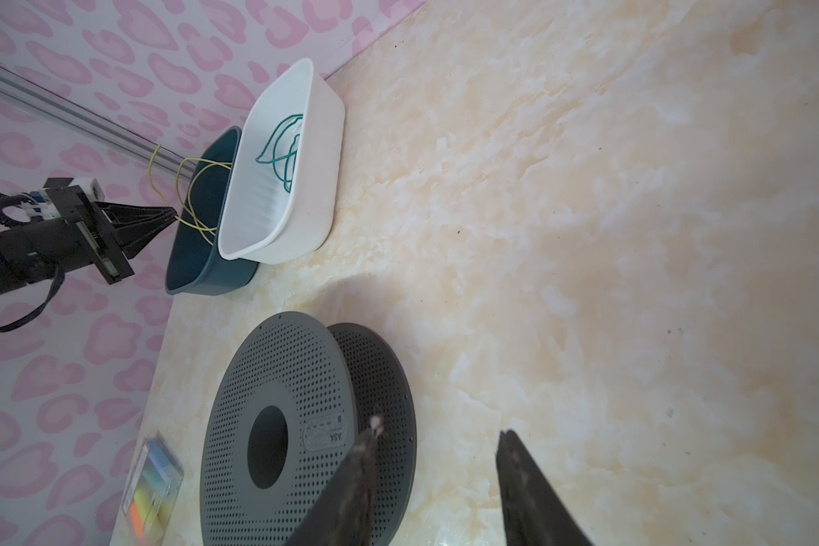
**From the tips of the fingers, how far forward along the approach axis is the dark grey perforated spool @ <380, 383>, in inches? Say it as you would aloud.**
Six inches

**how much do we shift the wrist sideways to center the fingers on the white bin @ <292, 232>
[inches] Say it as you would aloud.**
Left six inches

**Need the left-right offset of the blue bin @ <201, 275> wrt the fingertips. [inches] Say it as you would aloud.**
Left twelve inches

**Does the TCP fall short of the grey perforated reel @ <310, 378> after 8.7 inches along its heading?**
No

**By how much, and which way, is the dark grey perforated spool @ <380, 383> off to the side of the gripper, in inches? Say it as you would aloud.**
Left two inches

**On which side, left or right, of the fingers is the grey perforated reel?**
Left

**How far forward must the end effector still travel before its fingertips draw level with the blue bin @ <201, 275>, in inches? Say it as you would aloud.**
Twelve inches

